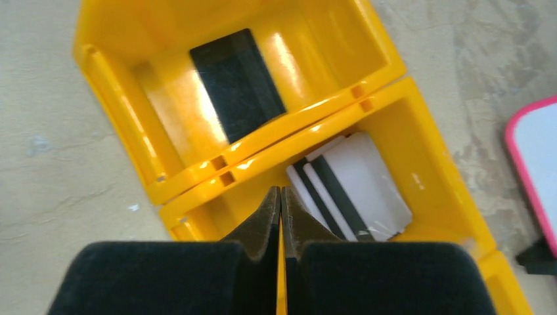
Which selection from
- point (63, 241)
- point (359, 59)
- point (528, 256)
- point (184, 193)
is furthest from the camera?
point (528, 256)

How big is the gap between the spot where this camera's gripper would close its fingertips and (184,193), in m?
0.05

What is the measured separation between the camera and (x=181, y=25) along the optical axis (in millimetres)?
200

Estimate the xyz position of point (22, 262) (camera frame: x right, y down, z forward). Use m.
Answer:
(-0.193, 0.074, 0.208)

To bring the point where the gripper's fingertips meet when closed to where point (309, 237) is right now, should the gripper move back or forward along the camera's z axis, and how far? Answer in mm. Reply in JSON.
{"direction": "back", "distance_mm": 69}

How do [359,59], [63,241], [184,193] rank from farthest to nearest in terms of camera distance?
[63,241]
[359,59]
[184,193]

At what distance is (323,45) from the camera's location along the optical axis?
0.745 feet

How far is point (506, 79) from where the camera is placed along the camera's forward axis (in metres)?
0.27

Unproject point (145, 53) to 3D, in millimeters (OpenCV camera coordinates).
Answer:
(-103, -81, 210)

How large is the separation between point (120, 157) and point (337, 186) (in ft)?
0.56

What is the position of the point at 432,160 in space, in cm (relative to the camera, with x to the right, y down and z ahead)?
(9.1, -0.1, 17.3)

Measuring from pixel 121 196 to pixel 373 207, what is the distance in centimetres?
19.6

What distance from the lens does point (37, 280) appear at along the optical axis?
0.21m

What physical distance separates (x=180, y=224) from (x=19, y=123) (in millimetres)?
153

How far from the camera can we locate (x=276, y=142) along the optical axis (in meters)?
0.16

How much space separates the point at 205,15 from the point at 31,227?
20.3cm

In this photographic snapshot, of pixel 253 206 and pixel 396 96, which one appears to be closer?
pixel 396 96

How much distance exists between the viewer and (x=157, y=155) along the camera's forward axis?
0.18 meters

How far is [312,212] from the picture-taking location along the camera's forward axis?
0.718 feet

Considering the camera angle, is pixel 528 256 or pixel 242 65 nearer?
pixel 242 65

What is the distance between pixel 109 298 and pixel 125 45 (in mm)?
207

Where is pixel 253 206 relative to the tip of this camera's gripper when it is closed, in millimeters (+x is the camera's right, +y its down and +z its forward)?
(-22, 20, 78)

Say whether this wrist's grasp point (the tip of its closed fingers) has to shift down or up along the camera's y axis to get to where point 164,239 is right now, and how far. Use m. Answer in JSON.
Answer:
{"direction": "down", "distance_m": 0.045}

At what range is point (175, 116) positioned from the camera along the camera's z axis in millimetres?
223

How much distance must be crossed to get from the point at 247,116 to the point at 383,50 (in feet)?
0.36

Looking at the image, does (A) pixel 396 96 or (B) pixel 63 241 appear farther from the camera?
(B) pixel 63 241

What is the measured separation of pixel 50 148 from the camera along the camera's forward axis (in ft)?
0.70
